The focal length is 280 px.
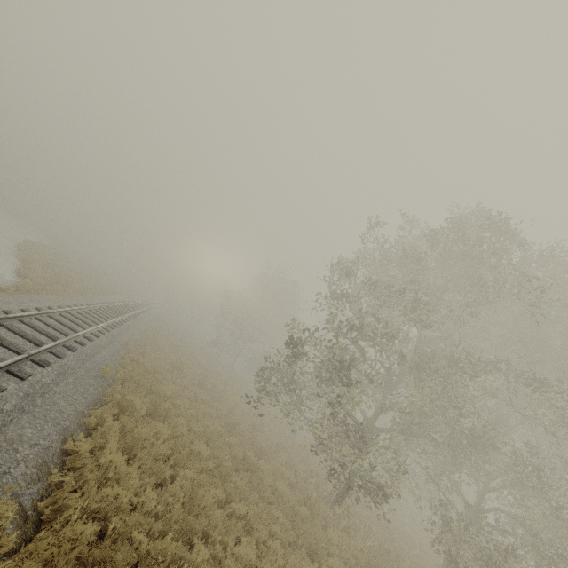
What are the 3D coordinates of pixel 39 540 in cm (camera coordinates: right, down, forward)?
(-361, 379, 419)

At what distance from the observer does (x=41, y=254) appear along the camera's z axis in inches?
1056

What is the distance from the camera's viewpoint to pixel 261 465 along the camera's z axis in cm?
1330

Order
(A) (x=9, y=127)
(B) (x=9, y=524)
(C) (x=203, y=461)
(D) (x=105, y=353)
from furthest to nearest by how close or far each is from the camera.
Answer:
(A) (x=9, y=127) → (D) (x=105, y=353) → (C) (x=203, y=461) → (B) (x=9, y=524)

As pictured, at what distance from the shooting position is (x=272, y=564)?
23.1 feet

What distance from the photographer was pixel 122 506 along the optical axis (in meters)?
5.64

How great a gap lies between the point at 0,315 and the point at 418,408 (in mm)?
16683

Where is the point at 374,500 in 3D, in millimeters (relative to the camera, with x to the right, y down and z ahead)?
(3291, 7850, 10273)

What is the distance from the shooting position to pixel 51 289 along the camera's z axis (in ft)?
56.7

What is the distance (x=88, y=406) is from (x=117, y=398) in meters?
1.95

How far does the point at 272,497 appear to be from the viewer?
419 inches

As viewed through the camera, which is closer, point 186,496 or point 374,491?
point 186,496

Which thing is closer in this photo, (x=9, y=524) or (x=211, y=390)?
(x=9, y=524)

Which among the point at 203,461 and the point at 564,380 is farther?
the point at 564,380

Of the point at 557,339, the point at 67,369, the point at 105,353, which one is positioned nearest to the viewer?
the point at 67,369

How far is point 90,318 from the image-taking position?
15.9m

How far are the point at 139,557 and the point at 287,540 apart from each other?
477 centimetres
